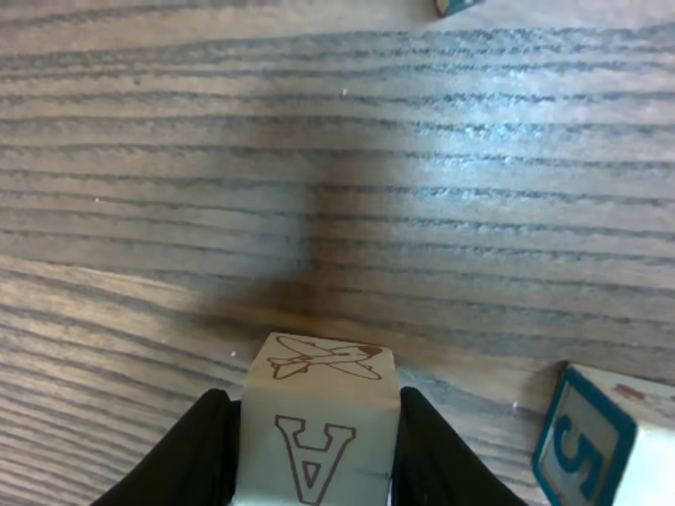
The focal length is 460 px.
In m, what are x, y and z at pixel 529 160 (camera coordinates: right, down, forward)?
(0.043, -0.021, 0.107)

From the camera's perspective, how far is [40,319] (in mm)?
118

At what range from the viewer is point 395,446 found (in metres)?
0.072

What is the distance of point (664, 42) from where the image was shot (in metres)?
0.102

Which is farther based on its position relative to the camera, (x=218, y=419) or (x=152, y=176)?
(x=152, y=176)

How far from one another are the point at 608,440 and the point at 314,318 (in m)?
0.065

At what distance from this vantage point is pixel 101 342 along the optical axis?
0.388ft

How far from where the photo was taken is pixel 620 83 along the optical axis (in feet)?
0.341

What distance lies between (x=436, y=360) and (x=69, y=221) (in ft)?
0.330

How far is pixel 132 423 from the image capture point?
12.1 cm

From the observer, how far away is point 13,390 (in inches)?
4.79

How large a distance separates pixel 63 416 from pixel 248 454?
7.3 cm

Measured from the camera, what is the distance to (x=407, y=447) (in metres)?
0.071

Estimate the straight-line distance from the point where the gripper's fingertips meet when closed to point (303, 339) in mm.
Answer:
21

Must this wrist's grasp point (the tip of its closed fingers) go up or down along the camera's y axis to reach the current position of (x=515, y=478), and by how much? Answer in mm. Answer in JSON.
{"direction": "down", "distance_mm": 23}

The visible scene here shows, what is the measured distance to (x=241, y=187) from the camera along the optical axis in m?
0.111

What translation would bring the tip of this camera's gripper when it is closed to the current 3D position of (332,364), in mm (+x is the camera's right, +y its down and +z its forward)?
(8, -10, 3)

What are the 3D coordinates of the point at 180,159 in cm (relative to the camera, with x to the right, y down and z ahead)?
(-3.9, -2.3, 11.1)

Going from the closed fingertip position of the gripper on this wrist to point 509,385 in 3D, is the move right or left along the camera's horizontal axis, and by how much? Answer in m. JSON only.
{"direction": "right", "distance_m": 0.051}

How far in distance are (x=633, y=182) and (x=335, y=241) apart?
0.068m

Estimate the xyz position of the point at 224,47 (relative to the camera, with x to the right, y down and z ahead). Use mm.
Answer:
(-27, -49, 107)

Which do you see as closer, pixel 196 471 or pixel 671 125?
pixel 196 471

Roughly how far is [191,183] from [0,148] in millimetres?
53

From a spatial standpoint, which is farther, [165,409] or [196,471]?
[165,409]
